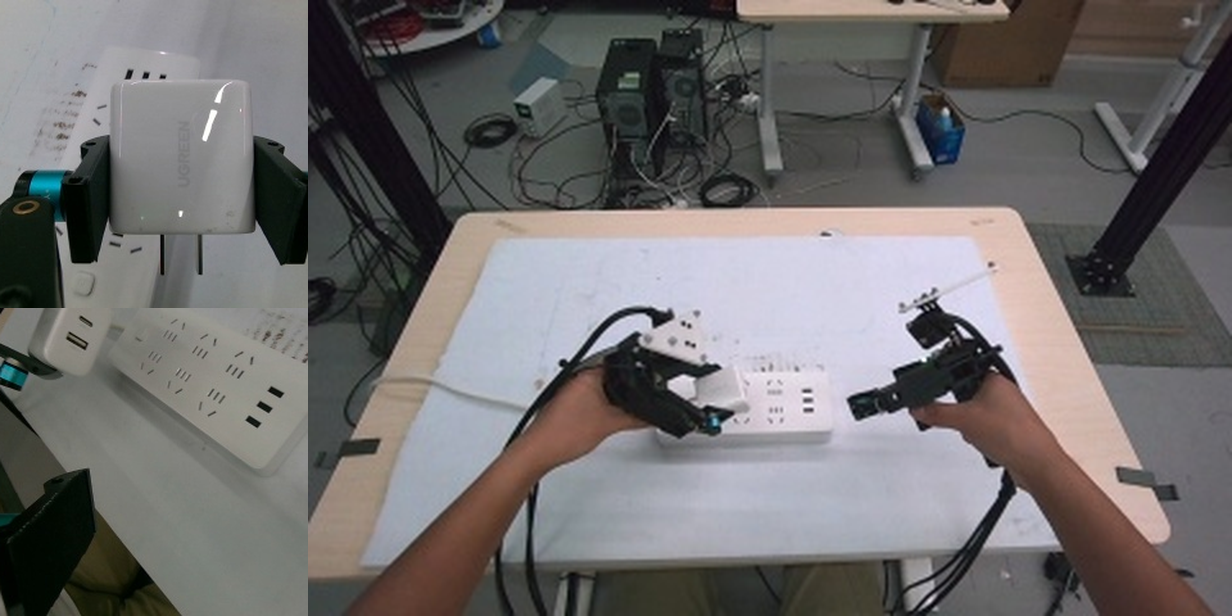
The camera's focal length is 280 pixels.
Straight-line distance, pixel (51, 568) to the power strip @ (224, 390)?
A: 16.2 in B: 7.5 in C: 3.5 in
-> B
Which of these two is further from the camera: the power strip @ (224, 390), pixel (159, 465)?
A: the power strip @ (224, 390) B: pixel (159, 465)
-> B
Where along the depth axis is pixel (162, 417), counting from the camera?
A: 11.3 in B: 5.6 in
-> A
